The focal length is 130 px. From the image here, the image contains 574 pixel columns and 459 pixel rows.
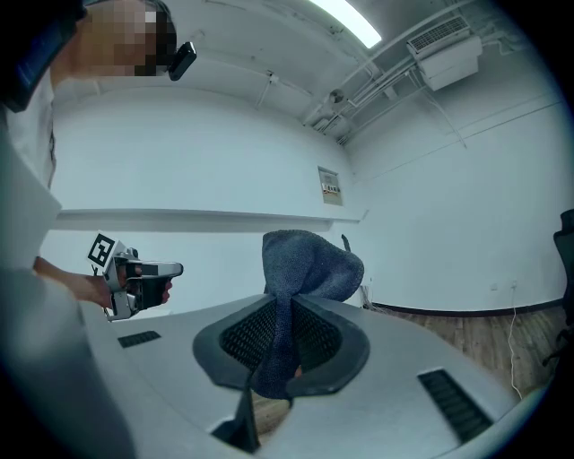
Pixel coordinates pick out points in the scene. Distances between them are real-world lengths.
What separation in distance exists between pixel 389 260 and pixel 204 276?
7.806 ft

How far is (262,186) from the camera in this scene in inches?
51.11

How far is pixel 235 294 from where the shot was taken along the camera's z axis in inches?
44.15

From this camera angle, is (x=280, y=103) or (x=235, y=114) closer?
(x=235, y=114)

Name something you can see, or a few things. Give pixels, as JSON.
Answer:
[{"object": "cloth", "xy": [300, 273]}]

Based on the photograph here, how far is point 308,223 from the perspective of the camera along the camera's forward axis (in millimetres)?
1715

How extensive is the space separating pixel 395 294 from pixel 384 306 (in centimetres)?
28.2

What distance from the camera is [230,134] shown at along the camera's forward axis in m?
1.224

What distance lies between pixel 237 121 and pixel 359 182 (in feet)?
6.958

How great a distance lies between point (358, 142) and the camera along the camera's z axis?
82.55 inches

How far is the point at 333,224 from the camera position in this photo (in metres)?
1.823

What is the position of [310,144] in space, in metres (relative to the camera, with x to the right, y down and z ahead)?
(0.385, -1.230, 1.836)

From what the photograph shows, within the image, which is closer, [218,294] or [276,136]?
[218,294]

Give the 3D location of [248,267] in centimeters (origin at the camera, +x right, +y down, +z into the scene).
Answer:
(-35.0, 39.9, 123.9)

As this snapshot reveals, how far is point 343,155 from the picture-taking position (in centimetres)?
226.1

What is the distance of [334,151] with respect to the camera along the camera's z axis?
2152 millimetres

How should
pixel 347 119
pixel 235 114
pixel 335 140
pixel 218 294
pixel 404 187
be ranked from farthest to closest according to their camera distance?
1. pixel 335 140
2. pixel 347 119
3. pixel 404 187
4. pixel 235 114
5. pixel 218 294

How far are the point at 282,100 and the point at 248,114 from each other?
585 millimetres
